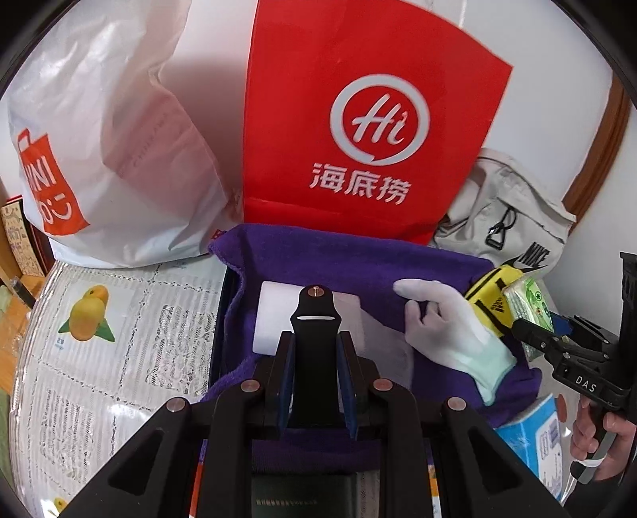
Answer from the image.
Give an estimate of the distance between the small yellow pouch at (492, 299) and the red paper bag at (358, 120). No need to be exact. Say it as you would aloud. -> Twenty-five centimetres
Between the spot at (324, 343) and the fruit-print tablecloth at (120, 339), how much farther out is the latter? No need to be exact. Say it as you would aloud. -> Four centimetres
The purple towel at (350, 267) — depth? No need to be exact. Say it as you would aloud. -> Twenty-six centimetres
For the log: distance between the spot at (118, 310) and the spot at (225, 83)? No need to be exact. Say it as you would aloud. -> Twenty-seven centimetres
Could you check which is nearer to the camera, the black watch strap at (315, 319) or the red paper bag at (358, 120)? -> The black watch strap
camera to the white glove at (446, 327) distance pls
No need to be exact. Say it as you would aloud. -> Nineteen centimetres
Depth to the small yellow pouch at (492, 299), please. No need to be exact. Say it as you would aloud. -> Twenty-five centimetres
